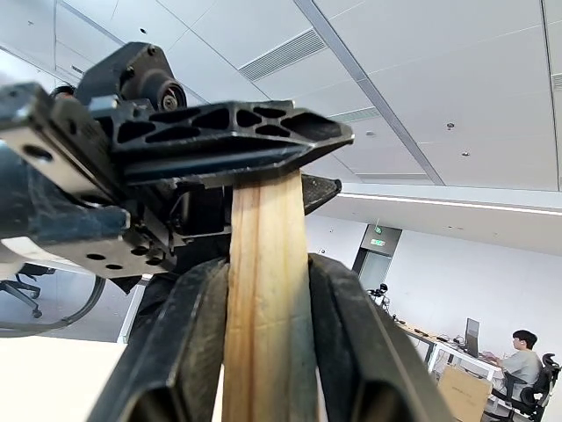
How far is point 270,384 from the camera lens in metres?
0.076

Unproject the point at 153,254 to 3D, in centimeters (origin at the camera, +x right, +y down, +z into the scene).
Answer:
(-5.6, 0.9, 12.1)

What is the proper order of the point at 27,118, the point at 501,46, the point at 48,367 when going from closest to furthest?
the point at 27,118 < the point at 48,367 < the point at 501,46

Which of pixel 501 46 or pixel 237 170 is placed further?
pixel 501 46

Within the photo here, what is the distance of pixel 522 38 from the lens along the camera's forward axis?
4.419 feet

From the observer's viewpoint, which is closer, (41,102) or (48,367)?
(41,102)

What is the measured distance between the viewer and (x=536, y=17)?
48.02 inches

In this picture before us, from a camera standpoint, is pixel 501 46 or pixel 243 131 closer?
pixel 243 131

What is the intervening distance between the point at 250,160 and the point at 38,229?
0.294 feet

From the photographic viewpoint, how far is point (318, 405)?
0.078 metres

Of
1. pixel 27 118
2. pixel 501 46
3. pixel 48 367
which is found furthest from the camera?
pixel 501 46

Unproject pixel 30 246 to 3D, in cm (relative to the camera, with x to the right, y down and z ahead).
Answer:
(-11.5, 0.5, 12.4)

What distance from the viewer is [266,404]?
0.075 m

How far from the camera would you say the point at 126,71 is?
12.9 centimetres

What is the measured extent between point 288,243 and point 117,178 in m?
0.068

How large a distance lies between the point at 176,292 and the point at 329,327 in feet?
0.135

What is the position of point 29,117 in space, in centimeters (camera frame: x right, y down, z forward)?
(-7.0, -3.4, 7.5)

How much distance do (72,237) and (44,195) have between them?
0.86 inches

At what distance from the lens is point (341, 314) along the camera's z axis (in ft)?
0.205

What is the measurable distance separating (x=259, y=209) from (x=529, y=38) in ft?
6.752

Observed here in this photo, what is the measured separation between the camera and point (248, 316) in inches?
3.20

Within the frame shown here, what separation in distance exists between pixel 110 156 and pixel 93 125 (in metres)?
0.011

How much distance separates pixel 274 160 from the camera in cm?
9.1
